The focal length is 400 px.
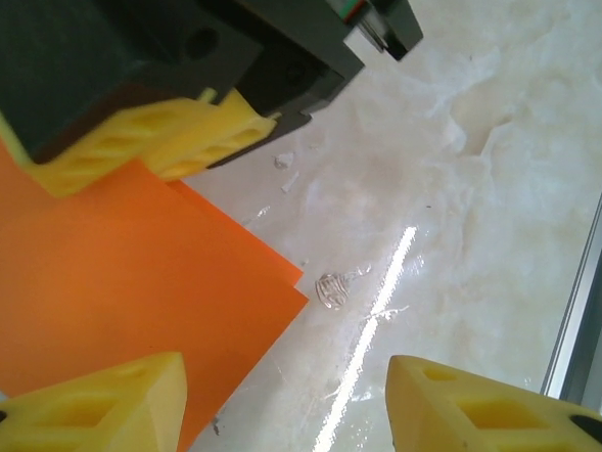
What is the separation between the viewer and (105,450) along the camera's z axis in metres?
0.06

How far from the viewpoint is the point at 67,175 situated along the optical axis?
85mm

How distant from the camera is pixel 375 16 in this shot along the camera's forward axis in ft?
0.29

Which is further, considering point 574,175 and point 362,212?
point 574,175

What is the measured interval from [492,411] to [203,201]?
118 millimetres

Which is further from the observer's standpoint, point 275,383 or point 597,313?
point 597,313

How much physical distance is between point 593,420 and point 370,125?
14.1cm

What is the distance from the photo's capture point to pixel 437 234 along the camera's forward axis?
18.1 cm

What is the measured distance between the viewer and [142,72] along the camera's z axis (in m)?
0.06

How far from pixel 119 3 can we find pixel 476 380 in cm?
8.9

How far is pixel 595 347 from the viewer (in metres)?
0.19

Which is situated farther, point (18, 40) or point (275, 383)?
point (275, 383)

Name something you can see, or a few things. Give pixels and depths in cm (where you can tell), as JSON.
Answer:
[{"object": "paper", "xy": [118, 274]}, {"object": "metal rail", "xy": [587, 284], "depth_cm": 19.5}]

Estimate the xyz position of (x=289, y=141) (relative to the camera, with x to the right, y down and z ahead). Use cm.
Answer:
(-0.5, -3.6, 17.3)

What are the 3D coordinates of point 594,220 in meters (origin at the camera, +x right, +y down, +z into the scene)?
(0.143, -0.003, 0.201)

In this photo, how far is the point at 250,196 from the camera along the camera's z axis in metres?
0.17

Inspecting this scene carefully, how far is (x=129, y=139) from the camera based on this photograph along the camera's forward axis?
81 mm

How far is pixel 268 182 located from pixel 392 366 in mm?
98
